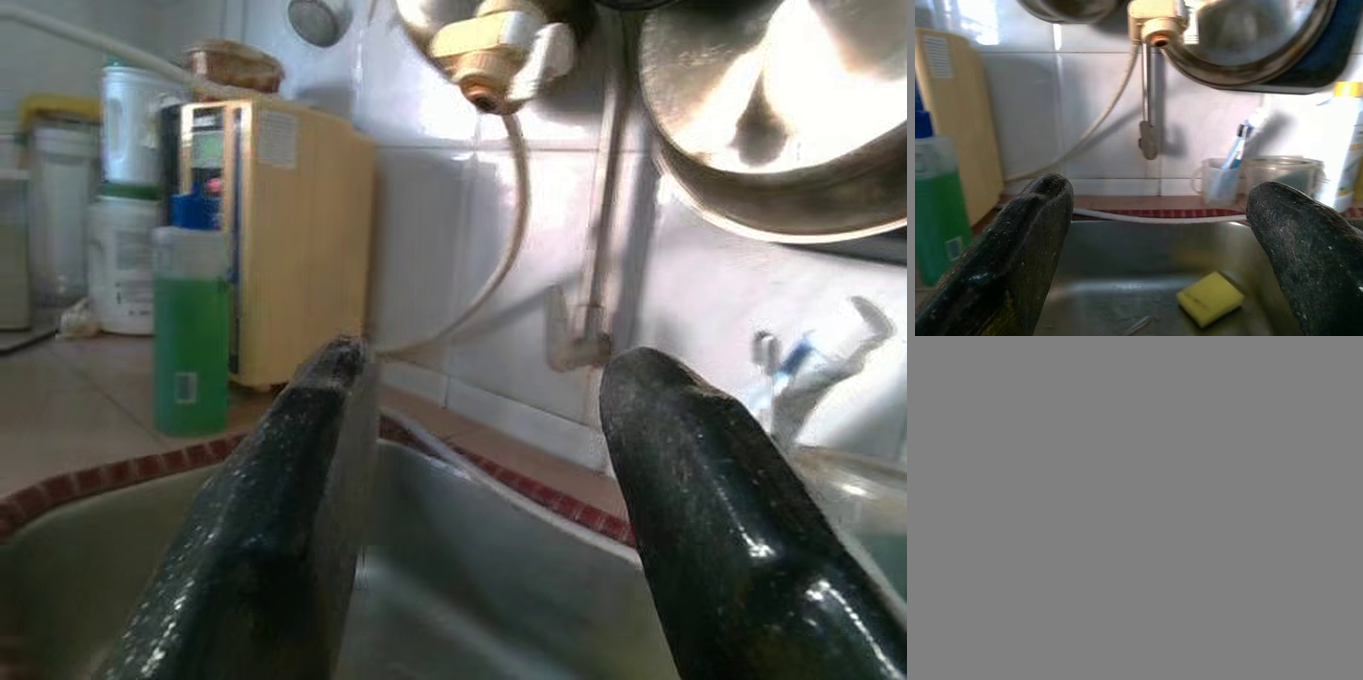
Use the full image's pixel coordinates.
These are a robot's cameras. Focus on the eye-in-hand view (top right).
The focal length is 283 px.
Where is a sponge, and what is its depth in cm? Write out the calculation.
Position in the image: (1210, 298)
Edge pixels: (1200, 280), (1222, 316)
Apparent span = sqrt((1222 - 1200)^2 + (316 - 280)^2) = 42 px
True span: about 7.0 cm
Distance = focal length * true span / apparent span = 283 * 7.0 / 42 = 47.2 cm
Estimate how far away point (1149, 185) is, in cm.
57.5
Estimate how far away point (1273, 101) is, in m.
0.530
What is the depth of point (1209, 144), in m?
0.552
